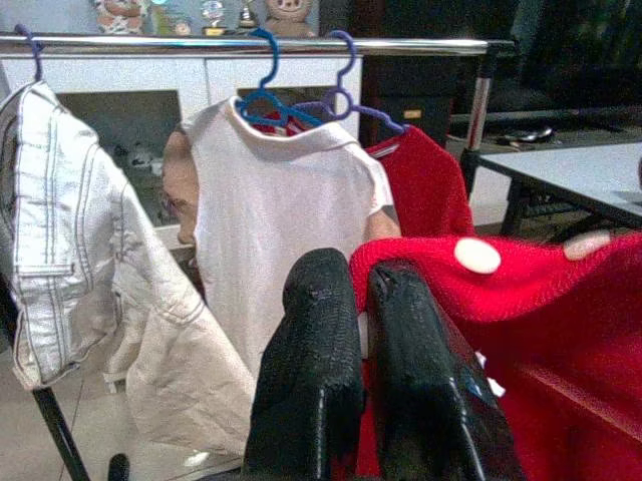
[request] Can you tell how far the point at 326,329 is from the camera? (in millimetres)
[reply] ~65 mm
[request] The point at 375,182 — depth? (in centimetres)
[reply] ~47 cm
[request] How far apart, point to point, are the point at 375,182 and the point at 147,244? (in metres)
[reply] ~0.26 m
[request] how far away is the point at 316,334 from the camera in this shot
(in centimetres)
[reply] ~6 cm
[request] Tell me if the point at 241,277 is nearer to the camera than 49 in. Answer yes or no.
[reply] yes
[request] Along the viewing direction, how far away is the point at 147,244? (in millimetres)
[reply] ~437 mm
